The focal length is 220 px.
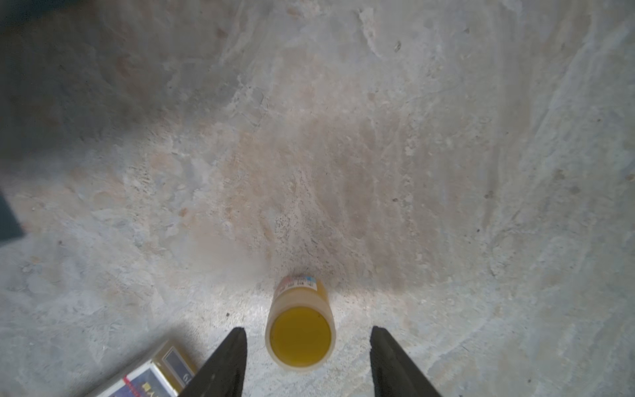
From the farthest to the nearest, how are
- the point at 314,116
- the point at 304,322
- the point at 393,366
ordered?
the point at 314,116 → the point at 304,322 → the point at 393,366

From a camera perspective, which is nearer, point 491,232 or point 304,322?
point 304,322

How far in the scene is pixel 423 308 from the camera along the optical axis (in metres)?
0.141

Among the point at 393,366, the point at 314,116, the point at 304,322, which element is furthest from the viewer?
the point at 314,116

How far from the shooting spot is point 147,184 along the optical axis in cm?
13.0

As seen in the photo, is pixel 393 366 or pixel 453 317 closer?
pixel 393 366

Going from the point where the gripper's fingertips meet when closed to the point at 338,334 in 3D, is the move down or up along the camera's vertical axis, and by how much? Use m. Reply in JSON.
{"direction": "down", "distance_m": 0.024}

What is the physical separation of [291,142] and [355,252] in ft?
0.237

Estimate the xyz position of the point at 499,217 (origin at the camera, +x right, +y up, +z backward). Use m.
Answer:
(0.117, -0.005, -0.136)

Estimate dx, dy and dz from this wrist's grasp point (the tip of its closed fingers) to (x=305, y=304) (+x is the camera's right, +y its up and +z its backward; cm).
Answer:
(-0.2, 0.8, -1.2)

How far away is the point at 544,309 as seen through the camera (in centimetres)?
14.2

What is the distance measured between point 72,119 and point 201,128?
0.072 m

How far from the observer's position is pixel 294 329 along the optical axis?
107mm

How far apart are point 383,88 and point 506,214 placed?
104 millimetres

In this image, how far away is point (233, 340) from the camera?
84 millimetres

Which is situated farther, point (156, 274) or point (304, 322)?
point (156, 274)

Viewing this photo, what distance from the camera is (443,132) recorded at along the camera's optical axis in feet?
0.427

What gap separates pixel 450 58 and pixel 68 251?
0.809ft

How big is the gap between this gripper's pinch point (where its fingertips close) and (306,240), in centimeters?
5.1

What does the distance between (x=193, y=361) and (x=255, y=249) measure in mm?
79

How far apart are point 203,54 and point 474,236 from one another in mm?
187

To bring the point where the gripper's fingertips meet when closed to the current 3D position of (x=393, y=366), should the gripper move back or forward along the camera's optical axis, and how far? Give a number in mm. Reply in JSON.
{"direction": "back", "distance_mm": 25}

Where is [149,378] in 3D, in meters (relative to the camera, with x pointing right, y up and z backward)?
(-0.090, -0.089, -0.125)

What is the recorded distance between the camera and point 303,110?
0.127 m

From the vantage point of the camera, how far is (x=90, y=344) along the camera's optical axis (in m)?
0.139

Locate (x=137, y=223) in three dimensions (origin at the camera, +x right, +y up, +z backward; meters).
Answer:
(-0.101, -0.008, -0.132)

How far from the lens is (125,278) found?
135 mm
